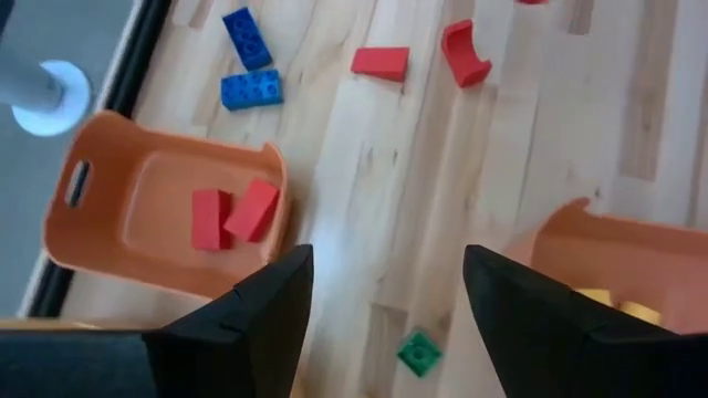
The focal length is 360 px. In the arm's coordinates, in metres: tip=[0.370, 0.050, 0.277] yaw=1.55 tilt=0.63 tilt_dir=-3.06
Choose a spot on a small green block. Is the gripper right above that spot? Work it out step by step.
Small green block: pixel (418, 353)
Where the gripper would land: (388, 293)
Offset right in the picture ≈ 0.026 m
Offset up in the picture ≈ -0.055 m
Picture right, in the arm's axes = (cos(yaw), sin(yaw)) = (cos(1.55), sin(1.55)) = (0.021, 1.000)
Picture up, in the arm's axes = (-sin(yaw), cos(yaw)) = (-1.000, 0.021)
Move = offset right * picture right + offset up * picture up = 0.026 * (0.021, 1.000) + (-0.055) * (-1.000, 0.021) = (0.056, 0.025) m
Goal = tip + move = (0.370, 0.050) + (0.056, 0.025) = (0.426, 0.075) m
Distance to move = sqrt(0.056^2 + 0.025^2) = 0.061 m
Lined up (within 0.02 m)? 0.061 >= 0.02, so no
